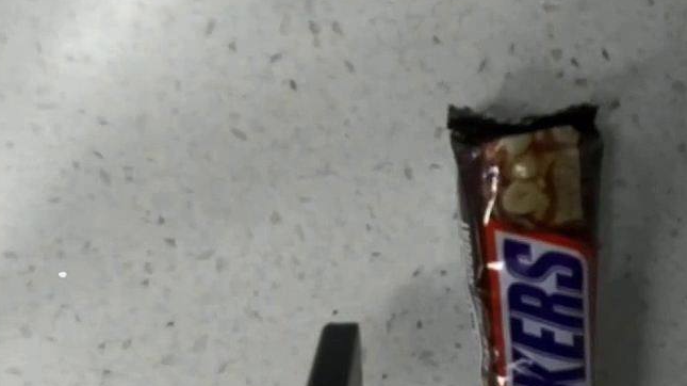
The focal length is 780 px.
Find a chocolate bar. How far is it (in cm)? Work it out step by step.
Location: (527, 161)
Edges: (475, 316), (594, 304)
Span in pixels = √((594 - 475)² + (316 - 304)²) = 120 px
Actual span ≈ 2.8 cm
Distance = focal length · actual span / span in pixels = 780 · 2.8 / 120 = 18.2 cm
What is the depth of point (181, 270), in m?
0.198
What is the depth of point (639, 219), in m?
0.194
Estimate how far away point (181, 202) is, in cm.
19.3
